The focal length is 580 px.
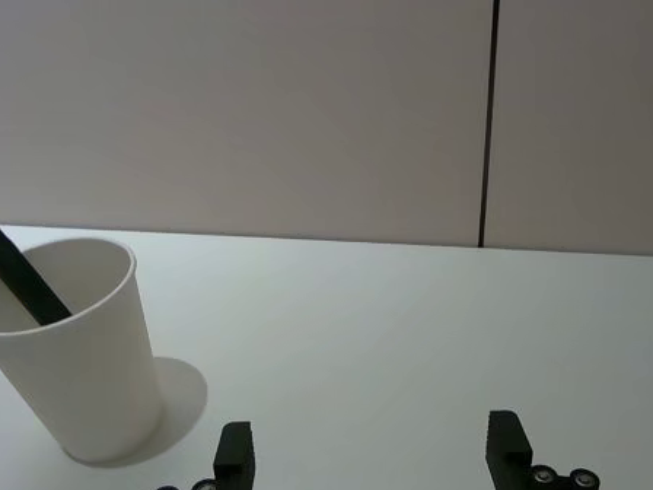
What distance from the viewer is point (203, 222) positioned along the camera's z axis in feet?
1.802

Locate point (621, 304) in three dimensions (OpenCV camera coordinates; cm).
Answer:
(22.3, 4.5, 42.0)

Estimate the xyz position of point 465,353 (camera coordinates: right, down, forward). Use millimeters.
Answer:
(97, 76, 393)

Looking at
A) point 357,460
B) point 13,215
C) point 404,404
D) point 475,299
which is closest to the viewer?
point 357,460

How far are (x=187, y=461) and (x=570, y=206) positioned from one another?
344 mm

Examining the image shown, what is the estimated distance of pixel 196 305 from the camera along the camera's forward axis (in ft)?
1.525

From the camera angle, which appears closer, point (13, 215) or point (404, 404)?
point (404, 404)

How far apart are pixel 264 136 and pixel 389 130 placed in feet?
0.345

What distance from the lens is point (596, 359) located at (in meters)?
0.377

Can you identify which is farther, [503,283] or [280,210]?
[280,210]

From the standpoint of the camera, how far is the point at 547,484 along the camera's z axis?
139mm

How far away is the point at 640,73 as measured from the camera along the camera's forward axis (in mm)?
390

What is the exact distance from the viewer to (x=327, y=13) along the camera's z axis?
417mm

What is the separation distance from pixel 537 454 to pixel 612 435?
0.161ft

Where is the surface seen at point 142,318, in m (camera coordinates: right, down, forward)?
(-0.104, 0.042, 0.329)

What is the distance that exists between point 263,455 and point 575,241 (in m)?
0.311

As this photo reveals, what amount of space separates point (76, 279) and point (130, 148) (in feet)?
0.664

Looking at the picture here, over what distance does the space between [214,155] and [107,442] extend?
26.0 cm

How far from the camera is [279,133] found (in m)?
0.480

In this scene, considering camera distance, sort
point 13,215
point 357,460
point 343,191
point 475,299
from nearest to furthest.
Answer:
point 357,460
point 475,299
point 343,191
point 13,215

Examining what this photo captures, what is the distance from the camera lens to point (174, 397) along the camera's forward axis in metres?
0.383

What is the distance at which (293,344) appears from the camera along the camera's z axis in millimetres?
415

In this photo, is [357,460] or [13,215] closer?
[357,460]
